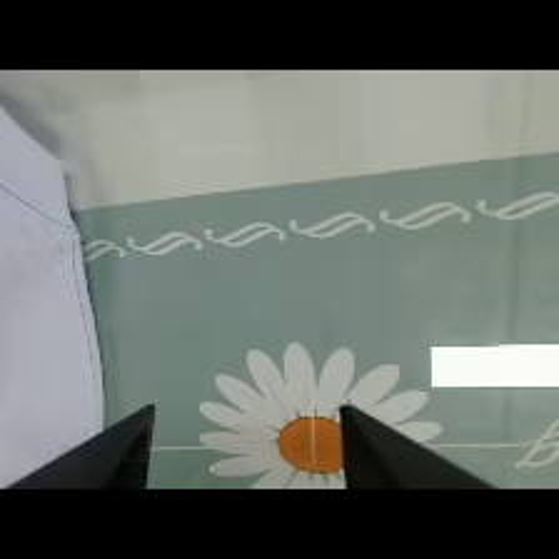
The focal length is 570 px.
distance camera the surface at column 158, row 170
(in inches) 9
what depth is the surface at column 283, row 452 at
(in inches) 12
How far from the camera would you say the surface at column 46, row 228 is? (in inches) 10
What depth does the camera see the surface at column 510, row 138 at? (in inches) 8
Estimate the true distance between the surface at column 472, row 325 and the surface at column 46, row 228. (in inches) 7
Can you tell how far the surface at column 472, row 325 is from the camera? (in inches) 10
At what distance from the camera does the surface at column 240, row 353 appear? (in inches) 11
